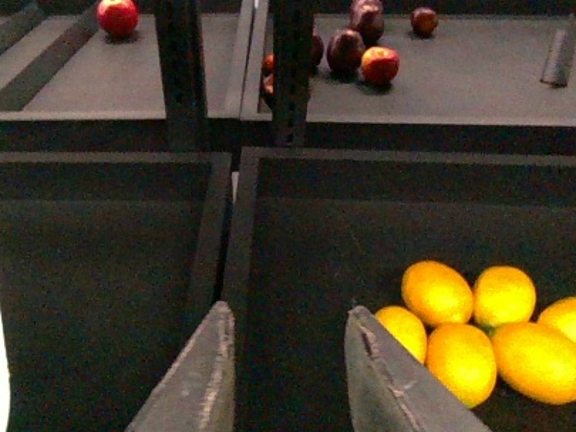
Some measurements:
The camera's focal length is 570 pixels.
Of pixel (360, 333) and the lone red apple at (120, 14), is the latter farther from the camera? Yes.
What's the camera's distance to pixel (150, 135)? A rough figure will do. 86 centimetres.
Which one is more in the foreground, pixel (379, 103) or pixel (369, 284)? Pixel (369, 284).
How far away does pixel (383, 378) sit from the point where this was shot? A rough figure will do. 8 centimetres.
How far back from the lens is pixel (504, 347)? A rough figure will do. 58 centimetres.
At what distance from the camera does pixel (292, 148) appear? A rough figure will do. 82 centimetres.
